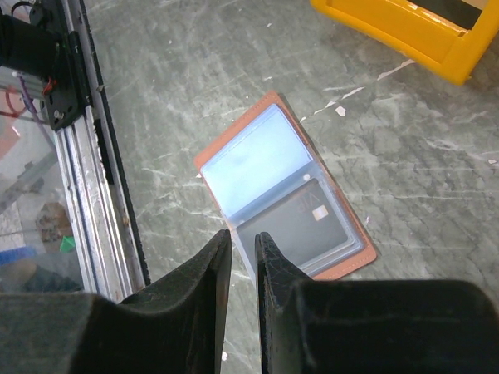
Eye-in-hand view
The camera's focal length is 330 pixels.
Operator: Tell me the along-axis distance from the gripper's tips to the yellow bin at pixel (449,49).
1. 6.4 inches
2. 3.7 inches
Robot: 2
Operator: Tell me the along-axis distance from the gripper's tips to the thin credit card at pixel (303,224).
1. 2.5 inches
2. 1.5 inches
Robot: 1
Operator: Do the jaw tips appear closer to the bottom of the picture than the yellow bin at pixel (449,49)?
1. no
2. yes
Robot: 2
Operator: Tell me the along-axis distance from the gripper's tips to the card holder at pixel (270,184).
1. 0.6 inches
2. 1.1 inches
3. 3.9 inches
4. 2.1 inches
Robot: 3
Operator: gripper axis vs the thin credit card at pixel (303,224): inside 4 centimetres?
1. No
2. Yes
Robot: 1
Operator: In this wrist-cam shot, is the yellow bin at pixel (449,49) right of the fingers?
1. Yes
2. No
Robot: 1
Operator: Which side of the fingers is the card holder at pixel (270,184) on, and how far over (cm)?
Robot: 1.5 centimetres right
